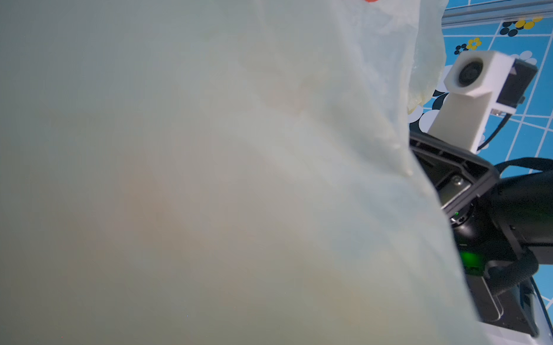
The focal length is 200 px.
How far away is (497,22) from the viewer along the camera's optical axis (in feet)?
1.593

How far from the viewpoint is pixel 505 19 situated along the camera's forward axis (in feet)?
1.551

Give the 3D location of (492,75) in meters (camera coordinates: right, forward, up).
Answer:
(0.166, 0.139, 0.069)

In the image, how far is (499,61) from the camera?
136mm

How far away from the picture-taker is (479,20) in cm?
50.2

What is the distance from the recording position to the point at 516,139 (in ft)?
1.575

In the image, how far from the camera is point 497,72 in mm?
139

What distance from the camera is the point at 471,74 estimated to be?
0.151 m

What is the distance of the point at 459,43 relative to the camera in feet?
1.782

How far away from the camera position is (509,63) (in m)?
0.138
